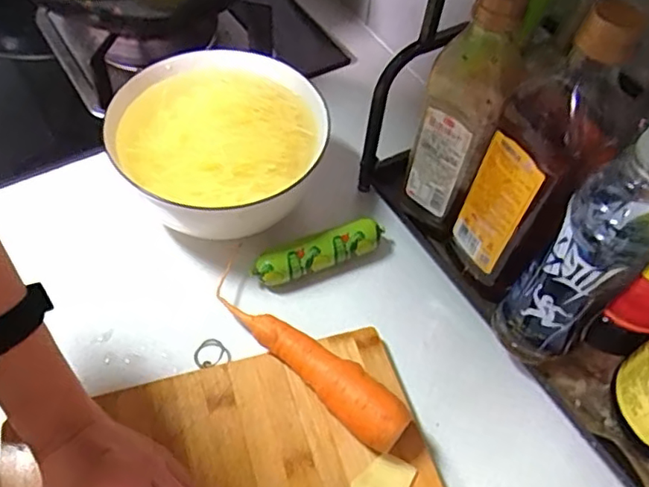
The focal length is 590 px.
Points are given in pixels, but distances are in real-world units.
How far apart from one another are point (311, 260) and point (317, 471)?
186 mm

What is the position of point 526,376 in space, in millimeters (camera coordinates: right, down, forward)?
(170, 112, 501)

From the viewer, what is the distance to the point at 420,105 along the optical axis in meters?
0.728

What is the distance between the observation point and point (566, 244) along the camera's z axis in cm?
40.5

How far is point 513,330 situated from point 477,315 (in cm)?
6.1

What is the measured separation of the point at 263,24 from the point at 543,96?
0.379m

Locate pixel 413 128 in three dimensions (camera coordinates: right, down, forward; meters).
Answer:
(0.112, -0.145, 0.758)

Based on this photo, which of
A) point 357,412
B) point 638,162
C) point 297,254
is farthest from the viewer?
point 297,254

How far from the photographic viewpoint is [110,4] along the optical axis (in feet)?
1.790

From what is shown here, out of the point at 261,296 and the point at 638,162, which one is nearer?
the point at 638,162

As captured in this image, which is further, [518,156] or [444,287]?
[444,287]

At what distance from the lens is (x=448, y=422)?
0.483m

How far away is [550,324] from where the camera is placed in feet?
1.472

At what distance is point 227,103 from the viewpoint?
0.582m

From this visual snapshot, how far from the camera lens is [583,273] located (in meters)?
0.404

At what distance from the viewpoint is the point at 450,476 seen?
18.29 inches

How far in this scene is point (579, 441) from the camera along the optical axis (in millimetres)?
470

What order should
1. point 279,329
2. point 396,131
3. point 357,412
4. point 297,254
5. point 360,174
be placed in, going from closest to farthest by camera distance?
point 357,412 < point 279,329 < point 297,254 < point 360,174 < point 396,131

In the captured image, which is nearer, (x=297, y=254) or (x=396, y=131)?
(x=297, y=254)

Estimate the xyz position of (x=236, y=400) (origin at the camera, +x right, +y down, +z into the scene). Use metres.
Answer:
(-0.070, 0.125, 0.464)

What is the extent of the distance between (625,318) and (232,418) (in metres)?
0.321

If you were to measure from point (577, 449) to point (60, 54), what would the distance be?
681 mm

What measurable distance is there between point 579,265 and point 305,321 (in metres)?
0.229
